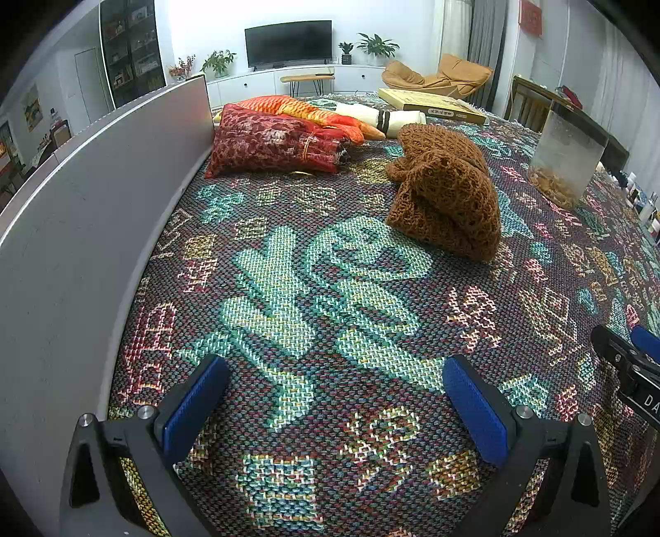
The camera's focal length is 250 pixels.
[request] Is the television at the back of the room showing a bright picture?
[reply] No, its screen is dark.
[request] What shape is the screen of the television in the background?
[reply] Rectangular.
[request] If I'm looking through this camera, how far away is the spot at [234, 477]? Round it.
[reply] 8 cm.
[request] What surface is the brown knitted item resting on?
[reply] A patterned woven cloth.
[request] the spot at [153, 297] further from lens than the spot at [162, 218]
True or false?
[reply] False.
